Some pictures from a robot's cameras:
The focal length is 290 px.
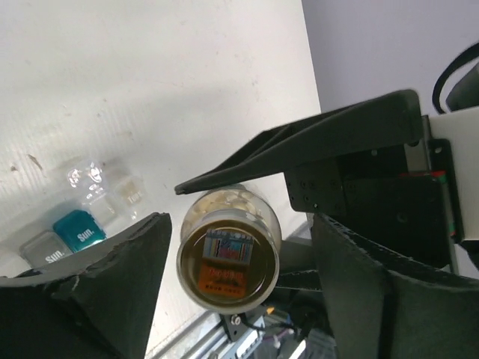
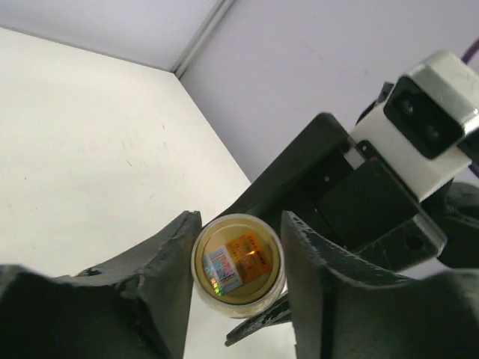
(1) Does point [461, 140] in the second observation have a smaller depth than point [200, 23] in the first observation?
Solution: Yes
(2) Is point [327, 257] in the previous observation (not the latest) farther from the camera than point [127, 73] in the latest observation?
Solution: No
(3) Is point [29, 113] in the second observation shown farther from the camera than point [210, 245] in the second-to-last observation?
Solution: Yes
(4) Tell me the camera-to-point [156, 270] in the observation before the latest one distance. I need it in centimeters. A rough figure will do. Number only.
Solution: 12
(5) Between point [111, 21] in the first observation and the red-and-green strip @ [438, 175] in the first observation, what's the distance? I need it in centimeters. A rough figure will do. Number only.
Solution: 31
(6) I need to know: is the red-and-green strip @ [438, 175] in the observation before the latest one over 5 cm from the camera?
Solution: Yes
